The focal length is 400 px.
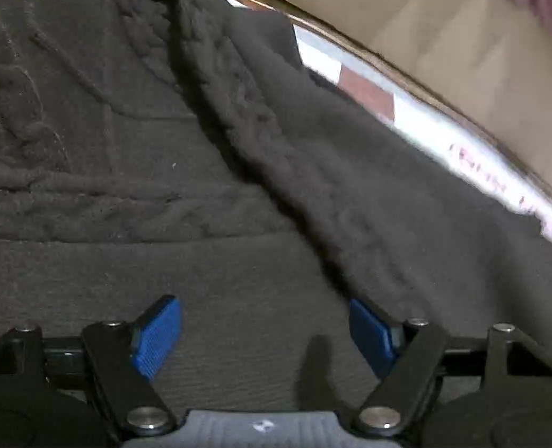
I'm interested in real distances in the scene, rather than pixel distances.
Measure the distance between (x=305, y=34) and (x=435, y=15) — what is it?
0.17m

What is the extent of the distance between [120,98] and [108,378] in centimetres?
16.9

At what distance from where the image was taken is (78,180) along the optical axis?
16.3 centimetres

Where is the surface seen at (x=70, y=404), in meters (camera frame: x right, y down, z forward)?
(-0.037, 0.034, 0.060)

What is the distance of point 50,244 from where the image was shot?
150 mm

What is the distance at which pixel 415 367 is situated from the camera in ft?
0.26

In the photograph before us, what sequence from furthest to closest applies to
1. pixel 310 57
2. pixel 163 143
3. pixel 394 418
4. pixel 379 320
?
1. pixel 310 57
2. pixel 163 143
3. pixel 379 320
4. pixel 394 418

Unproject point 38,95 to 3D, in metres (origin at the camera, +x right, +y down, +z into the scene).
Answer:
(-0.106, -0.057, 0.147)

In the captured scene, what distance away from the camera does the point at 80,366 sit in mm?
88

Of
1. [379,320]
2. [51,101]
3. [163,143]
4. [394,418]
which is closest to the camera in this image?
[394,418]

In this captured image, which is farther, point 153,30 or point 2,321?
point 153,30

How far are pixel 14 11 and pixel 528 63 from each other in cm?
56.1

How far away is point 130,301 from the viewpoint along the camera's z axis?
0.15 m

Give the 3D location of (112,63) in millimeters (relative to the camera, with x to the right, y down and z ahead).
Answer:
(-90, -89, 193)

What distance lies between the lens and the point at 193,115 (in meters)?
0.23

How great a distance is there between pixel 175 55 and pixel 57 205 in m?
0.14

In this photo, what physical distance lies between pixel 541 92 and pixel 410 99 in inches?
8.66

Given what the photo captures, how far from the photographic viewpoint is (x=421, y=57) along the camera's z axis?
0.47m

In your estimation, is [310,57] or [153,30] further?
[310,57]

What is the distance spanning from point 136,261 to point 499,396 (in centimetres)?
14.9

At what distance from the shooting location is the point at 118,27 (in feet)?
0.64

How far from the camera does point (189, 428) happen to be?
60mm
